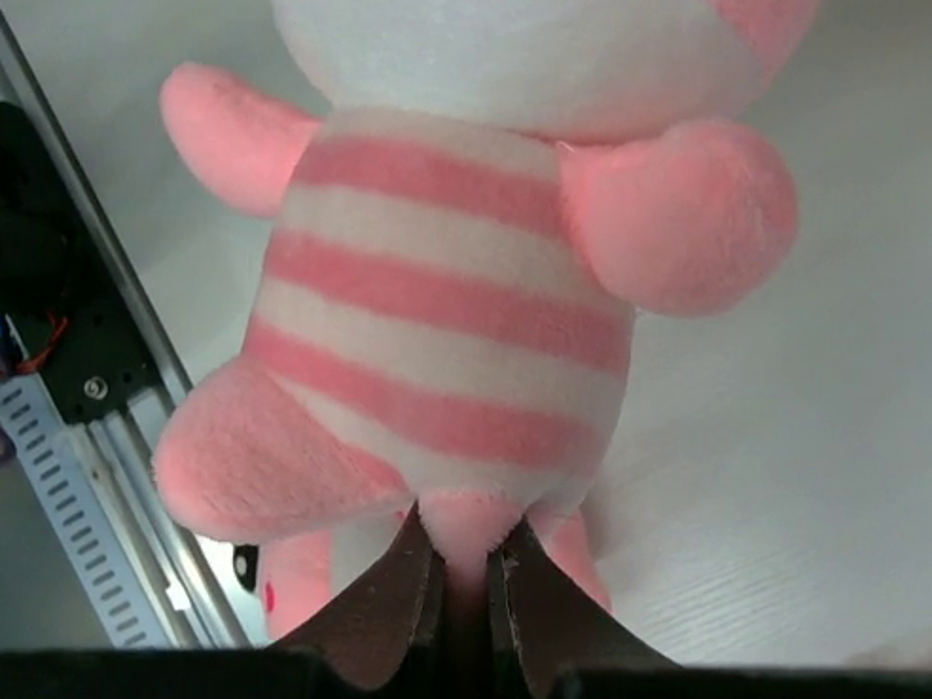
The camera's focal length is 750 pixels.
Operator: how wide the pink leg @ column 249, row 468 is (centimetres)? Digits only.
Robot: 3.5
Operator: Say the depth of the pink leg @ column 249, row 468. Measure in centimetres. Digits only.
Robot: 13.0
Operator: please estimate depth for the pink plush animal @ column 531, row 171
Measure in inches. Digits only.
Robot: 4.9
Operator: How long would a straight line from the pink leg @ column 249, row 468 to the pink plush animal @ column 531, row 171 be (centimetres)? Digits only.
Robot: 7.1
